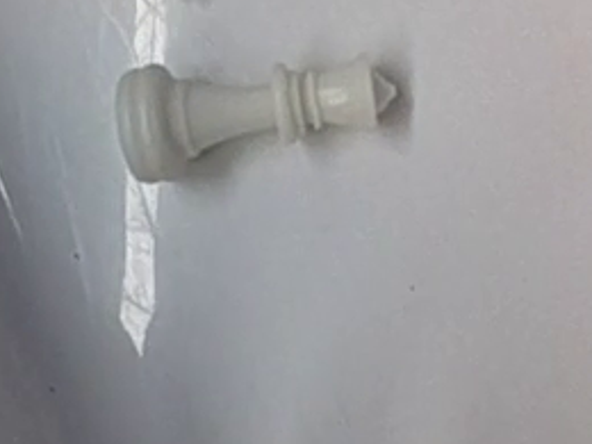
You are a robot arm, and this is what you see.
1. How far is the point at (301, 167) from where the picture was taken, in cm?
approx. 12.4 centimeters
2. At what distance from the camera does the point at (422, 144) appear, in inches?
approx. 4.8 inches
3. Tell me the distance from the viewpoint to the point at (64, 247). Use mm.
approx. 129 millimeters
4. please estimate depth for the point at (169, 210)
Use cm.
approx. 12.7 centimeters
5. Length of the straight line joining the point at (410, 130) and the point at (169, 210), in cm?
approx. 4.1 centimeters
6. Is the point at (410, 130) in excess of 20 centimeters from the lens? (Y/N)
N
